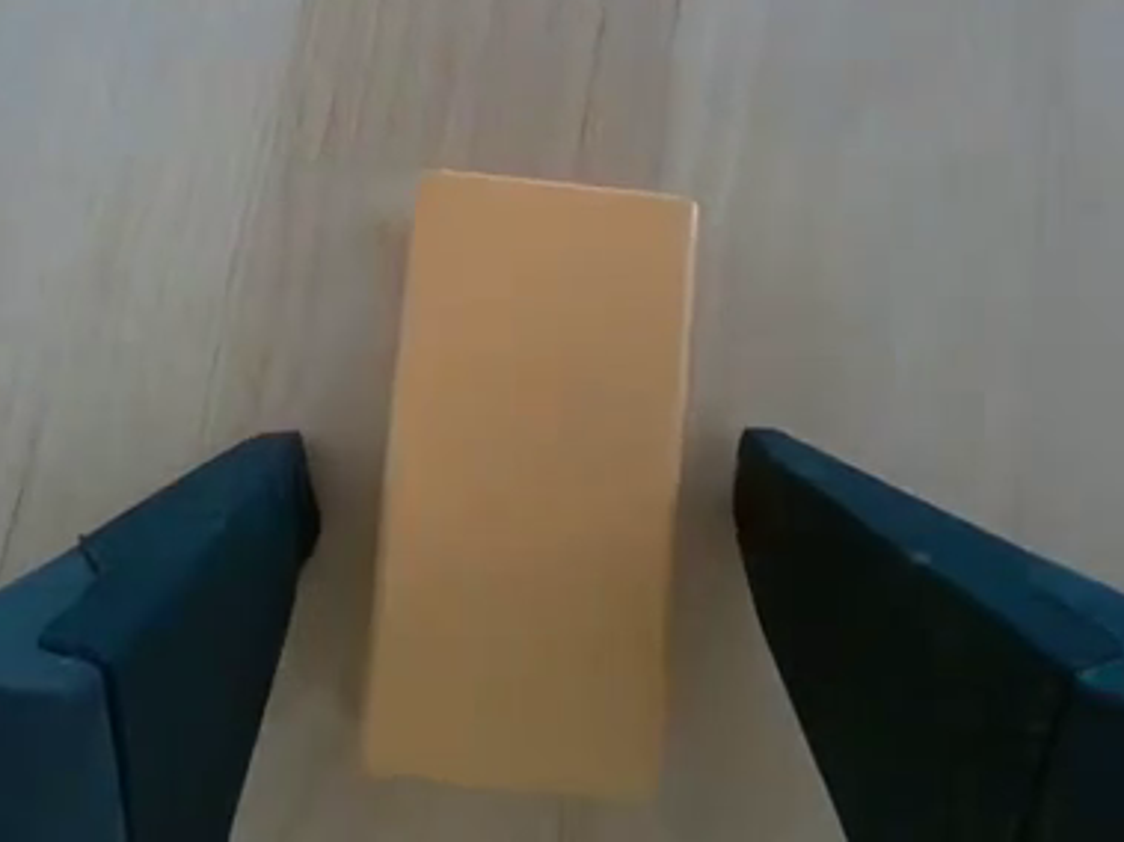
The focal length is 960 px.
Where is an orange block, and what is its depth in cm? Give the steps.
Pixel: (526, 472)
Edge pixels: (385, 474), (678, 497)
Apparent size = sqrt((678 - 385)^2 + (497 - 474)^2) = 294 px
Physical size ≈ 2.8 cm
Distance = focal length * physical size / apparent size = 960 * 2.8 / 294 = 9.1 cm
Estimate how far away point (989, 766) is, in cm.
6.6
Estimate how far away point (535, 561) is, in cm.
9.2
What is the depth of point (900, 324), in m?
0.113
